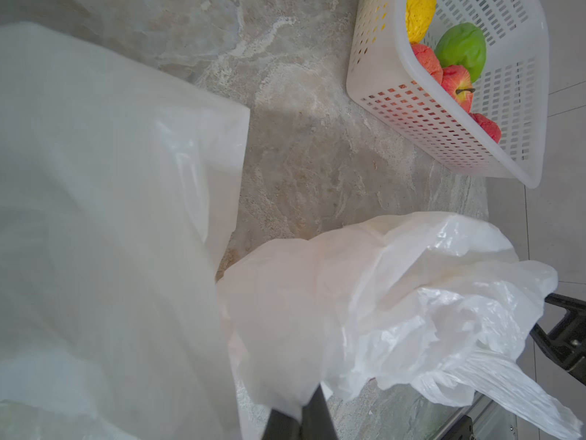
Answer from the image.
Operator: Which is closer to where the photo was taken from, the spot at column 282, row 150 or the spot at column 497, row 15?
Robot: The spot at column 282, row 150.
Operator: quick check: the spot at column 404, row 70 or the spot at column 442, row 202 closer to cam?
Robot: The spot at column 404, row 70.
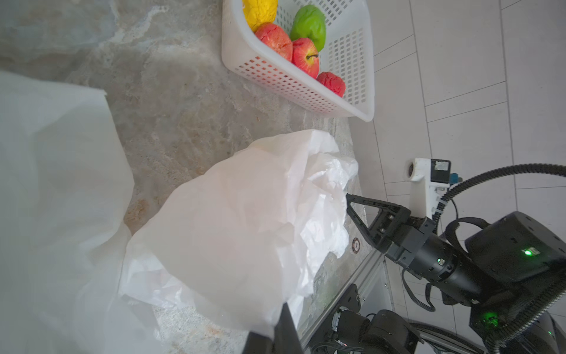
Operator: Which is closer to where the photo was taken from, the spot at column 452, row 151 or the spot at column 206, row 108?
Robot: The spot at column 206, row 108.
Operator: quick check: the spot at column 192, row 161 or the spot at column 270, row 129 closer to cam?
Robot: The spot at column 192, row 161.
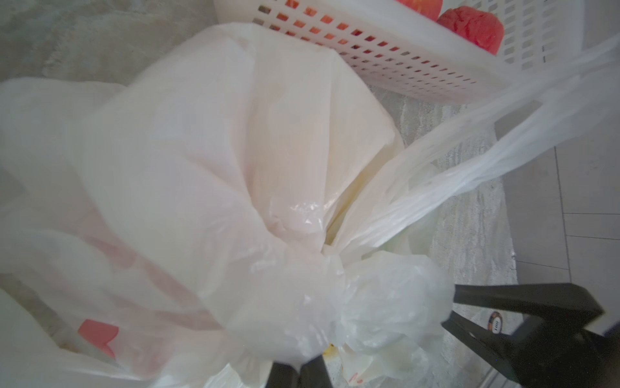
Operator: Which is closer to where the photo was taken from, the spot at column 72, row 78 or the spot at column 539, row 270?
Robot: The spot at column 72, row 78.
Operator: quick check: the spot at column 530, row 216 or the spot at column 346, row 21 closer to cam?
Robot: The spot at column 346, row 21.
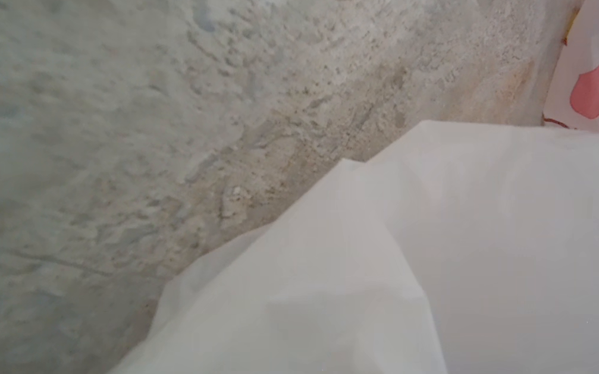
Operator: Which is closer to where the photo was taken from, the spot at column 548, row 79 or the spot at column 147, row 190?
Robot: The spot at column 147, row 190.
Operator: quick check: the spot at column 594, row 6 or the spot at column 122, row 36 closer to cam?
Robot: The spot at column 122, row 36.
